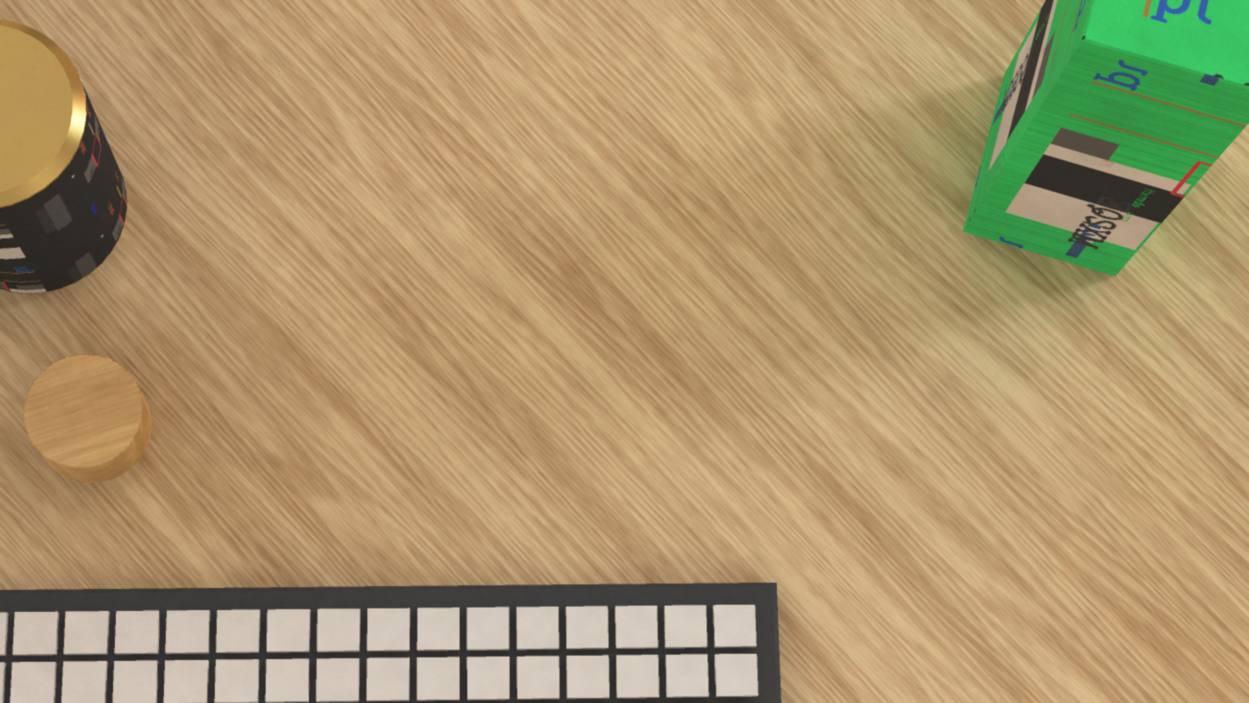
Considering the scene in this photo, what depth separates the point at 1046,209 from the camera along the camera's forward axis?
91.1cm

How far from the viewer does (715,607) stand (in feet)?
2.928

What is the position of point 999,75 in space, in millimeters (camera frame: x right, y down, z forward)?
(159, -117, 979)

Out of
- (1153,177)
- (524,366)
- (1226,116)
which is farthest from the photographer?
(524,366)

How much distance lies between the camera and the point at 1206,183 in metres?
0.971

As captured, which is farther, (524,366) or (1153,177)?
(524,366)

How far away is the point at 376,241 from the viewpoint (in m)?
0.942

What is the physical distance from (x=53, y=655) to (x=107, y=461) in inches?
2.98

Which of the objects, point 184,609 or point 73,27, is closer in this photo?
point 184,609

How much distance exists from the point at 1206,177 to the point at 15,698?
0.526 meters

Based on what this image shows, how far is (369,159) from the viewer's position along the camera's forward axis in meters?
0.952

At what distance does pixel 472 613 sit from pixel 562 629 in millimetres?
35

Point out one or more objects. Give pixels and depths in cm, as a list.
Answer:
- cylinder [87, 418]: 88.8 cm

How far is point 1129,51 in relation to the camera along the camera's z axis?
768 mm

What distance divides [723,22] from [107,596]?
34.7 centimetres

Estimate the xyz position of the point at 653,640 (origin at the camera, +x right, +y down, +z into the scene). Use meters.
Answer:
(0.011, 0.111, 0.888)

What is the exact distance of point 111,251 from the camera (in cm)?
93.0

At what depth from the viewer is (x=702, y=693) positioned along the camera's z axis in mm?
883
